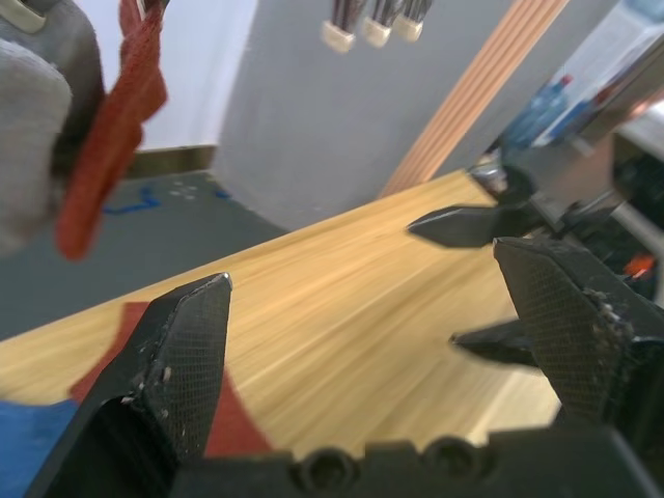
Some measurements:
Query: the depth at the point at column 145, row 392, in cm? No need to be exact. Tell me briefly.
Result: Looking through the camera, the point at column 145, row 392 is about 6 centimeters away.
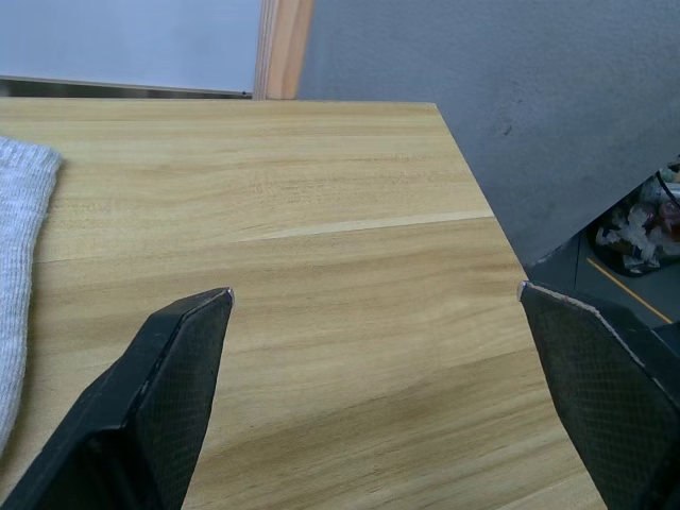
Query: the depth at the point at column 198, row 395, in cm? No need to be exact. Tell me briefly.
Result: Looking through the camera, the point at column 198, row 395 is about 8 centimeters away.
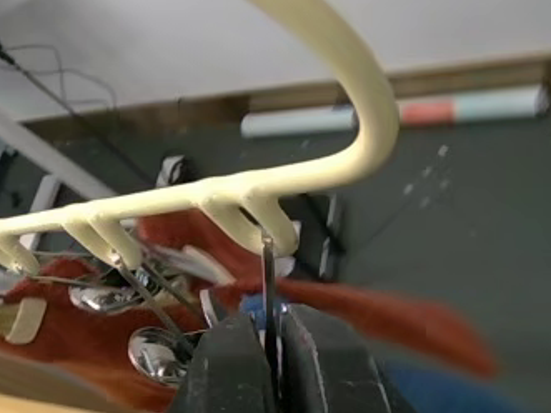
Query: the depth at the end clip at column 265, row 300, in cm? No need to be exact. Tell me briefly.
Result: Looking through the camera, the end clip at column 265, row 300 is about 10 centimeters away.
